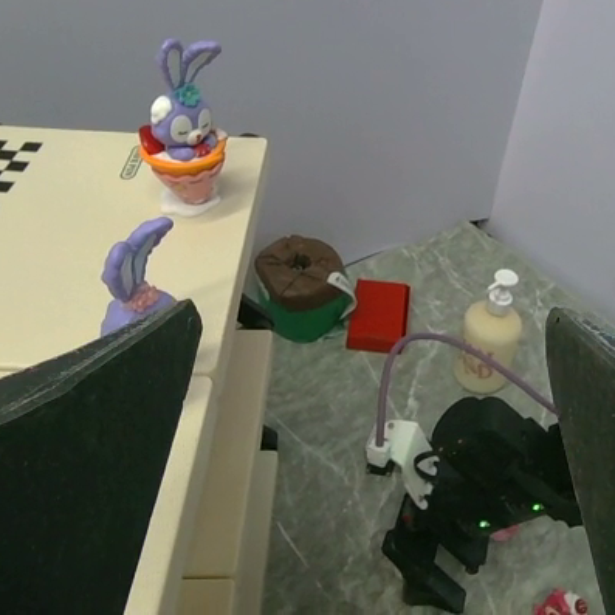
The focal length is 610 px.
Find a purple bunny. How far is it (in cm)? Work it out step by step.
Location: (180, 112)
Endpoints: (181, 160), (187, 47)
Size in the image = √((187 − 181)² + (160 − 47)²) = 113 px
Real size ≈ 6.3 cm
Depth = focal length × real size / size in the image = 610 × 6.3 / 113 = 34.0 cm
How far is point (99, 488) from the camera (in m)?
0.10
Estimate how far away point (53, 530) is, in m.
0.09
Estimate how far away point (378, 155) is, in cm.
92.7
